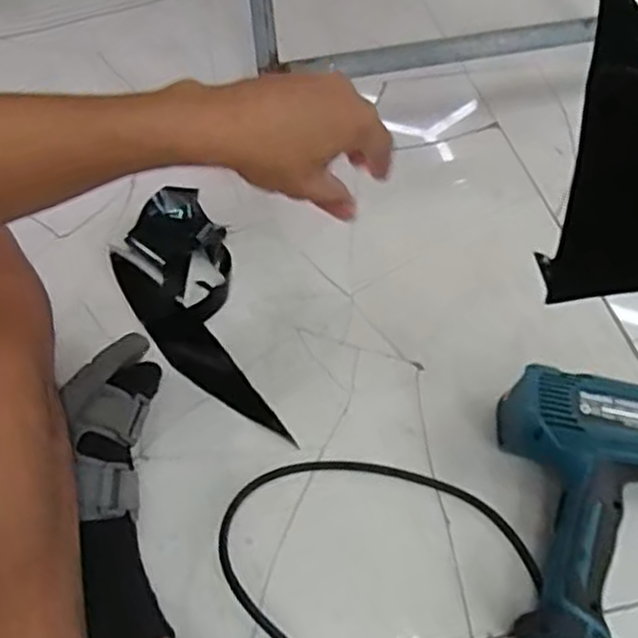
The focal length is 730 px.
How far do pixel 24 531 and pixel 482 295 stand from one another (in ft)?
1.52

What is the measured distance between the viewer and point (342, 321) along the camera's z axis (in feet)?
2.27

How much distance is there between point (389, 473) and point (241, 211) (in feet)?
0.99

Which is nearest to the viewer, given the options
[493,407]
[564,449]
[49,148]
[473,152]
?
[49,148]

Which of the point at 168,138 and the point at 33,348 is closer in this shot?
the point at 168,138

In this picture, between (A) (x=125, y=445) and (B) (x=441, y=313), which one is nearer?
(A) (x=125, y=445)

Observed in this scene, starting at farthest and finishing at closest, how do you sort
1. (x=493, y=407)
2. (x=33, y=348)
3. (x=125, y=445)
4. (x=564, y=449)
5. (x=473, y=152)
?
(x=473, y=152) > (x=493, y=407) > (x=564, y=449) > (x=125, y=445) > (x=33, y=348)

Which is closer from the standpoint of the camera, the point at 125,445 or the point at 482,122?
the point at 125,445

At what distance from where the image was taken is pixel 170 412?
63.3 centimetres

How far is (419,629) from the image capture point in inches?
22.18

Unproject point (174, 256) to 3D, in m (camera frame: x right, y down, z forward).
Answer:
(-0.140, -0.061, 0.692)

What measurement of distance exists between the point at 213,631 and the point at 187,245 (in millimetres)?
331

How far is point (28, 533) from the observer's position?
0.43m

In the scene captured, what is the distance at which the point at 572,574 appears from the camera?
55.7 centimetres

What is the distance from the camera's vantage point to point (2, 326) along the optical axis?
428mm

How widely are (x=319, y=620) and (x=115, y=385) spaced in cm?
22.2

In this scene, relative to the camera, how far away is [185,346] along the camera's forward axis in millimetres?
655

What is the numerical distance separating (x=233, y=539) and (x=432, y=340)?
25.0 cm

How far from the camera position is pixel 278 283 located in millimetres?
709

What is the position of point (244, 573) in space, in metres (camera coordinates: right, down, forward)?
(-0.057, 0.185, 0.567)

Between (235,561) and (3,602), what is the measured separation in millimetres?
193

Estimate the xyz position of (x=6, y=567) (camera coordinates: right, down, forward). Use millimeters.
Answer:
(-174, 136, 415)

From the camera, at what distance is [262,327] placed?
2.230ft
